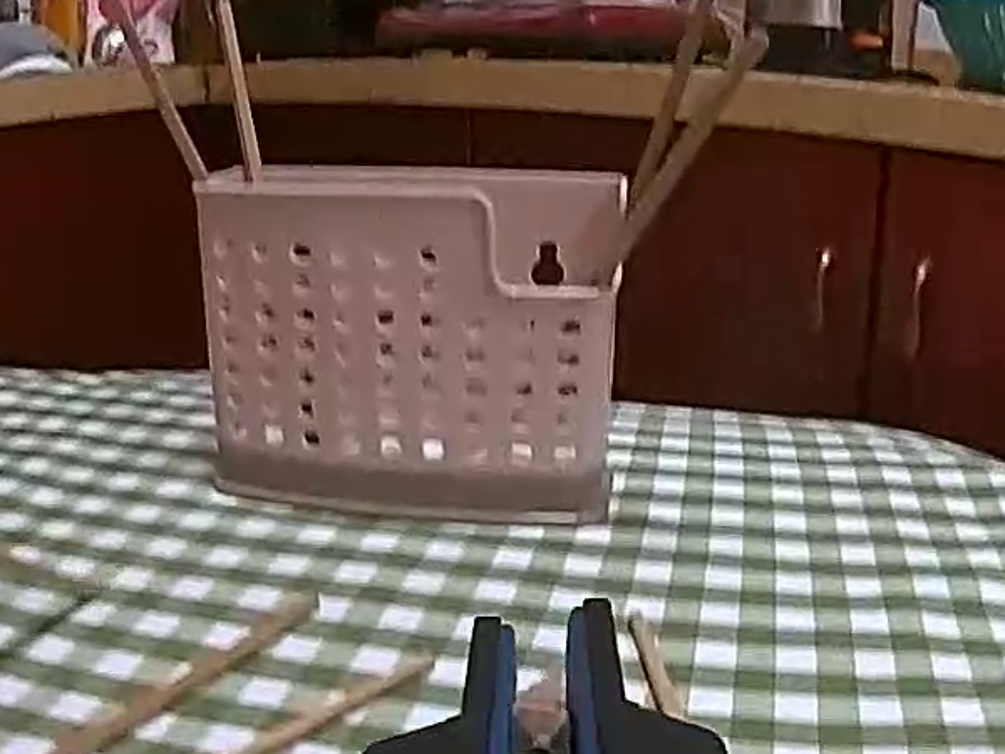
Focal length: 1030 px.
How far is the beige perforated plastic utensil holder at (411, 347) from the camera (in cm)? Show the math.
Actual size: about 18.1 cm
Edge pixels: (208, 338), (612, 347)
Apparent size = sqrt((612 - 208)^2 + (347 - 338)^2) = 404 px
Depth = focal length * actual size / apparent size = 1030 * 18.1 / 404 = 46.1 cm
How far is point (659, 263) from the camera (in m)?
0.81
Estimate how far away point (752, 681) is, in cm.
33.9
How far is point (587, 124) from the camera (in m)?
0.81
